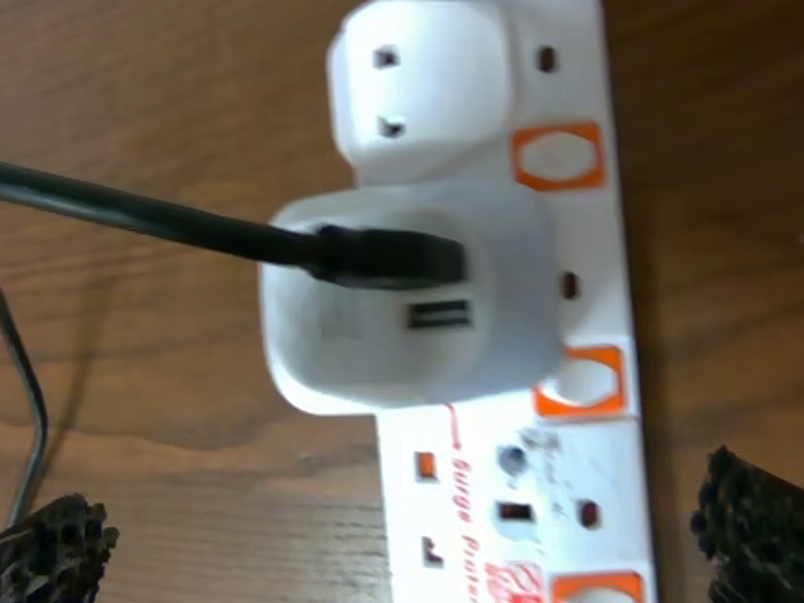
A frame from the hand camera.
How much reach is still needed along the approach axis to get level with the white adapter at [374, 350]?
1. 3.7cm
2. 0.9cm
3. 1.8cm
1
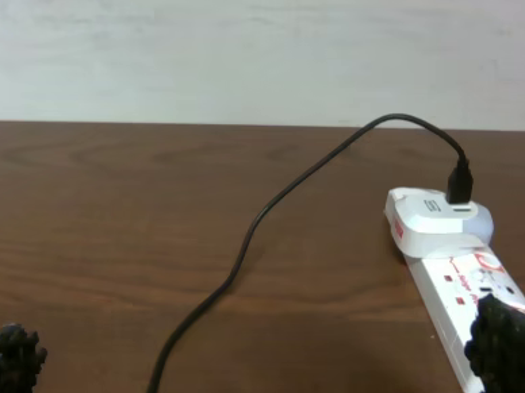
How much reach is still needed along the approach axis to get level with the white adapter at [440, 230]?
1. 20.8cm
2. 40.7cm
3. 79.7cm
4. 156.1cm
1
